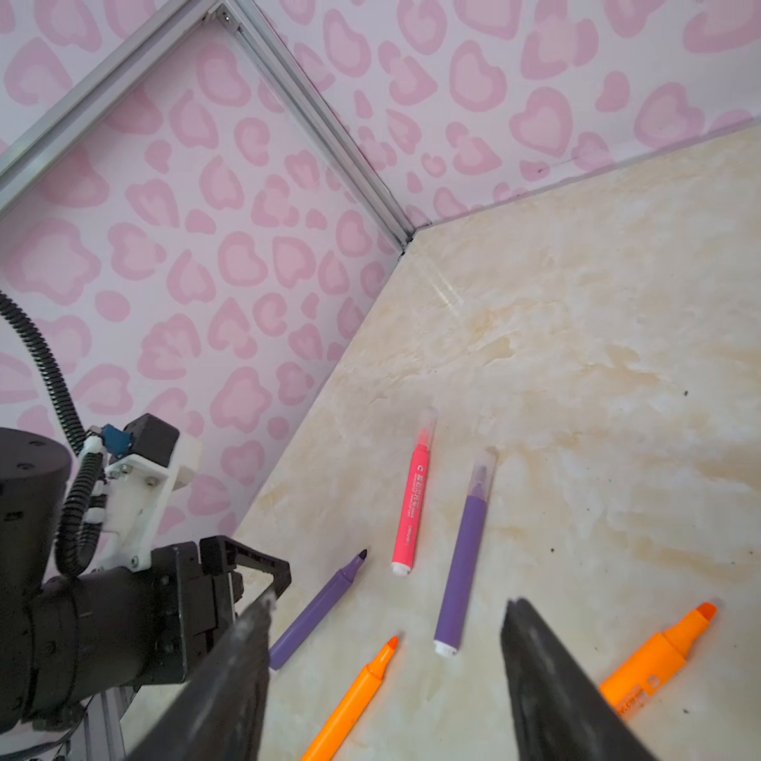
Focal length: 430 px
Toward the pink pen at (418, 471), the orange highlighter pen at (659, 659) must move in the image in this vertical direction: up.
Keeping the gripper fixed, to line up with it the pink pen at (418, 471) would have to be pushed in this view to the left.
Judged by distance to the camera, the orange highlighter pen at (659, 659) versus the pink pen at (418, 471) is closer.
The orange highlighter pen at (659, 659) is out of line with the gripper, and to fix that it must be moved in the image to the left.
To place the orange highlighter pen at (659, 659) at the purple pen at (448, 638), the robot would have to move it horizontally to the left in the image.
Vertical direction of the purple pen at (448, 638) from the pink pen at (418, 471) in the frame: down
